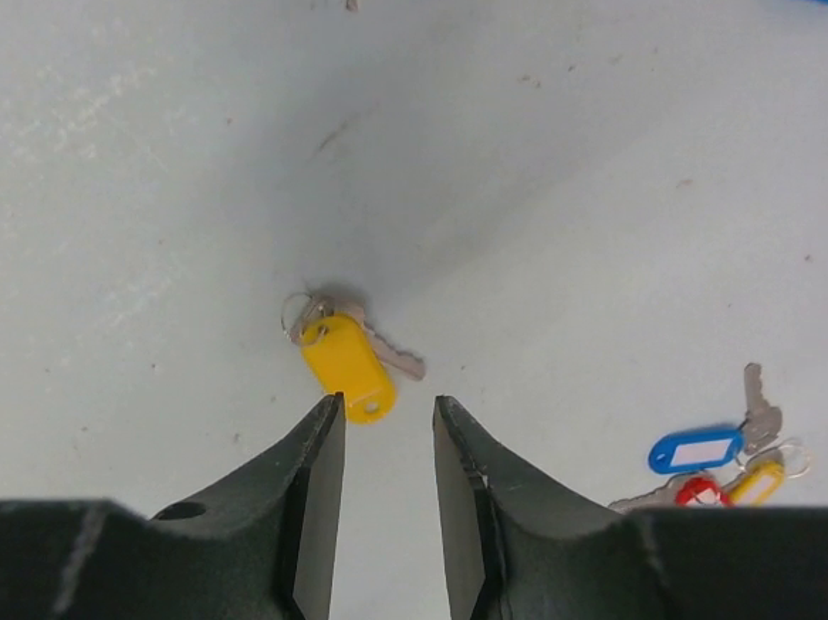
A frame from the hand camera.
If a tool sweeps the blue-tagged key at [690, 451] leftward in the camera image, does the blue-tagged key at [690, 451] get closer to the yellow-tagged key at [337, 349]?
yes
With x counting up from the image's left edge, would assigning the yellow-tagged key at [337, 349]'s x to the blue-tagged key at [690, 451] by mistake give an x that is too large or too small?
too small
